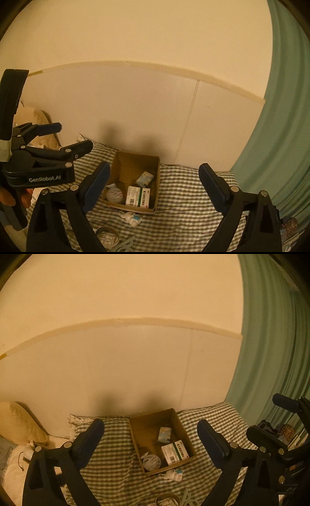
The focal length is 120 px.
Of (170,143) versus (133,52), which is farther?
(170,143)

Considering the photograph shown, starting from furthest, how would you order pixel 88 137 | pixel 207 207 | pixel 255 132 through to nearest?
1. pixel 88 137
2. pixel 255 132
3. pixel 207 207

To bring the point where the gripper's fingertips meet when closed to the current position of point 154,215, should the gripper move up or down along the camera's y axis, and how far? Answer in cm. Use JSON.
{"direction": "down", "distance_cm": 27.9}

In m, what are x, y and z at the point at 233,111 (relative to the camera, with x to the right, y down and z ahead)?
(0.316, -0.078, 0.399)

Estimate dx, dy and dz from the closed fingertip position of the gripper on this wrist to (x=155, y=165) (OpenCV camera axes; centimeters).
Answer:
(0.1, 11.6, 37.0)

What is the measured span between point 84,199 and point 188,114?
43.8 cm

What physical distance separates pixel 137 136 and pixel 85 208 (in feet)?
1.587

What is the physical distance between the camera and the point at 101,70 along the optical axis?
418 mm

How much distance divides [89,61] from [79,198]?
0.539 meters

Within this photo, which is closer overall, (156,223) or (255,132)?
(156,223)

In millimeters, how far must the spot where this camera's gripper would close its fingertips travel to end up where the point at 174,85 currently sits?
346

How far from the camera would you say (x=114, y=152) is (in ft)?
1.820

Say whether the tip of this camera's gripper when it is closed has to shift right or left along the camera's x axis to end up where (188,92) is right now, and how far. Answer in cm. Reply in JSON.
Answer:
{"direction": "right", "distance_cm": 12.2}

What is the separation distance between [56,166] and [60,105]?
2.302 ft

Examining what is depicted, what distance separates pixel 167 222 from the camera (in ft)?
1.111

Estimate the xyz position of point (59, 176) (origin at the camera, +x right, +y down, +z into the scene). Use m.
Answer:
(-0.084, 0.041, 0.074)

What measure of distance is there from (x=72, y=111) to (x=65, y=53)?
1.103ft

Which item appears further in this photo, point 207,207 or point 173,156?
point 173,156

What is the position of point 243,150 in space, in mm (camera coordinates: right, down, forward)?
(447, 104, 479)

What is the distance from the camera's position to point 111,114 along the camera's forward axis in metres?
0.512

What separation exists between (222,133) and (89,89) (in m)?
0.626

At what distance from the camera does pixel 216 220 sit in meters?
0.324

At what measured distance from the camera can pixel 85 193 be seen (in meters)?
0.067

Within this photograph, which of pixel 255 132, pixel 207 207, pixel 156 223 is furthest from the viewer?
pixel 255 132

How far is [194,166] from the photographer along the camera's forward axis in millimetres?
567

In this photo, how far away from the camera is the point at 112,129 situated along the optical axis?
55.1cm

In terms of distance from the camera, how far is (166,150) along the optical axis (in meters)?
0.550
